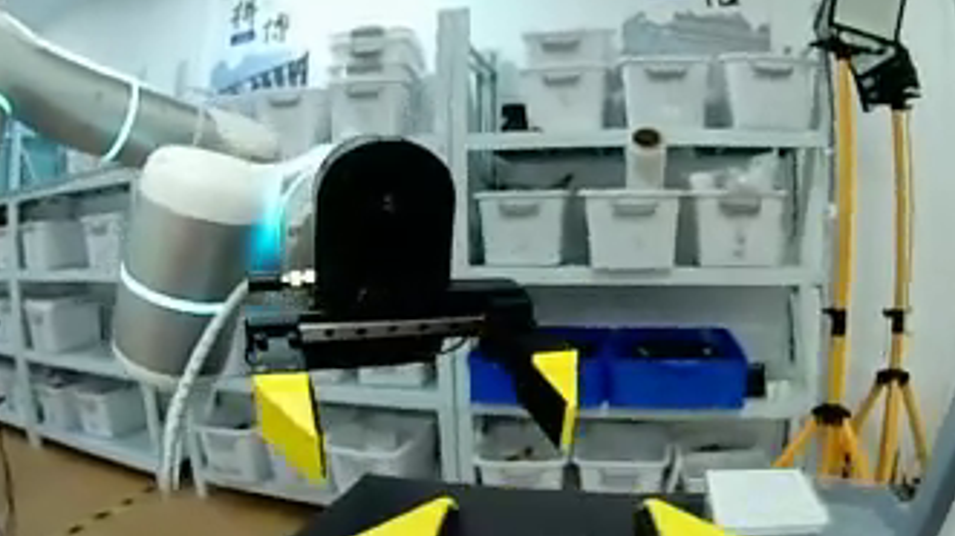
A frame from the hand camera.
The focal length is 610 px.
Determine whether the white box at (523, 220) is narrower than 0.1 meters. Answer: No
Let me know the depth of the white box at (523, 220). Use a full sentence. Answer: The white box at (523, 220) lies at roughly 186.2 centimeters from the camera.
